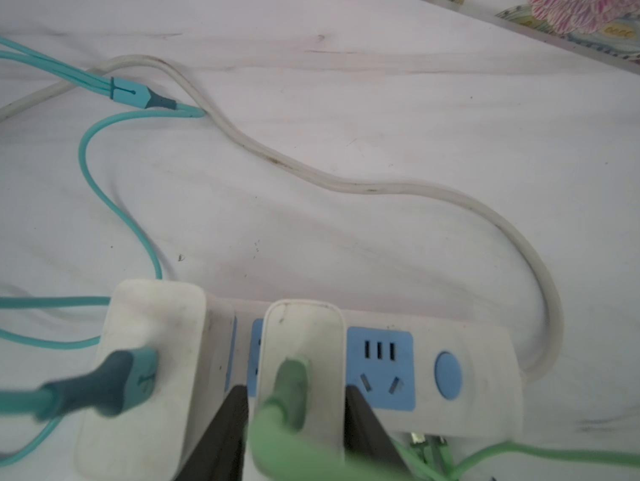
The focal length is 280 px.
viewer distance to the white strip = 143 mm
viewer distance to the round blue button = 139 mm
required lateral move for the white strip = right
